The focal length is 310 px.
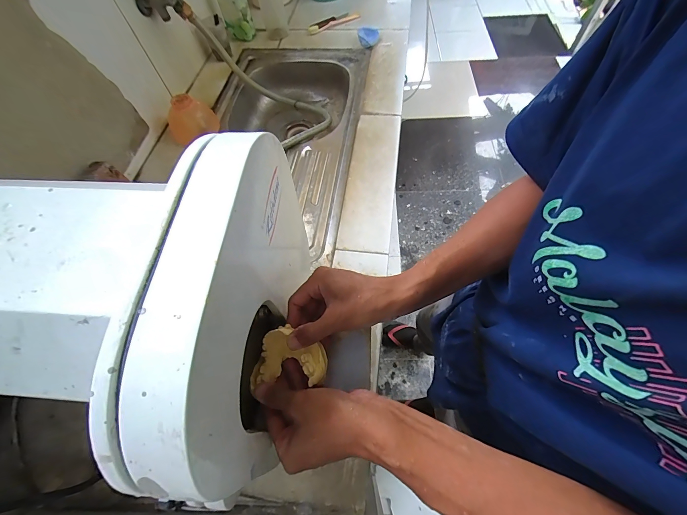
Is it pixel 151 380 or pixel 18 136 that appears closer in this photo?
pixel 151 380

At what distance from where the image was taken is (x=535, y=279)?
0.25 m

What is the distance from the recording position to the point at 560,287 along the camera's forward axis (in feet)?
0.73

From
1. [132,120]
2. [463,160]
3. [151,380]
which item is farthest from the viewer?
[463,160]

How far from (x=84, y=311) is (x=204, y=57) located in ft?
3.25

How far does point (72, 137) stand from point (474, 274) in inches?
29.44

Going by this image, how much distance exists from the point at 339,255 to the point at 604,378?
44.3 centimetres

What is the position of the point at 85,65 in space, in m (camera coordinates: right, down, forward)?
(-0.503, -0.376, 0.598)

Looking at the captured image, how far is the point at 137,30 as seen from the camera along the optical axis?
2.449 ft

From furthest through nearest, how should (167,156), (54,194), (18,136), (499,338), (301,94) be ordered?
(301,94) → (167,156) → (18,136) → (499,338) → (54,194)

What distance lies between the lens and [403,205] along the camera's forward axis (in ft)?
5.32

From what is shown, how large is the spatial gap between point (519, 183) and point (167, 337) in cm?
38.1

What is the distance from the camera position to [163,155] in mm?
774

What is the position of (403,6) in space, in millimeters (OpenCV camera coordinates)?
(205, -851, 1037)

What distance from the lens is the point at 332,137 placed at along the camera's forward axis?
75.3cm

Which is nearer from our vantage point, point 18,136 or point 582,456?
point 582,456

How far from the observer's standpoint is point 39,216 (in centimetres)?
24.2

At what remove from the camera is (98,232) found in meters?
0.23

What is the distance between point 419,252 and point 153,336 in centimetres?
142.5

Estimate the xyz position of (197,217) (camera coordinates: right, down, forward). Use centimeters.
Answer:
(-9.3, -2.6, 19.6)

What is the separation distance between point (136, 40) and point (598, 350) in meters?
1.07

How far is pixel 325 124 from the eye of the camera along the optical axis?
0.81 m

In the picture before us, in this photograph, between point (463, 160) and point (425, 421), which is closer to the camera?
point (425, 421)
